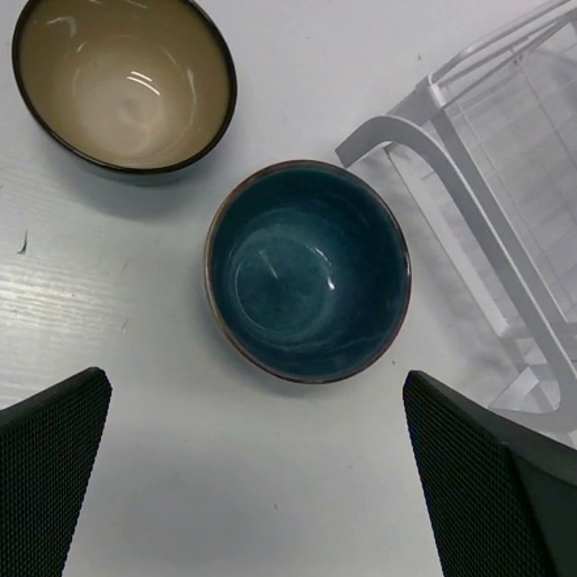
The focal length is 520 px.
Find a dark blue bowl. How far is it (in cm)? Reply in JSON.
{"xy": [307, 268], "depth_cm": 37.9}
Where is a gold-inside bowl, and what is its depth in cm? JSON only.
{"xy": [126, 79], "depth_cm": 34.0}
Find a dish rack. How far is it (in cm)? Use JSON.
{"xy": [537, 158], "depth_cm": 48.6}
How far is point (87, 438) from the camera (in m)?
0.13
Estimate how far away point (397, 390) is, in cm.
40.5
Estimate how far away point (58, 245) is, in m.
0.33
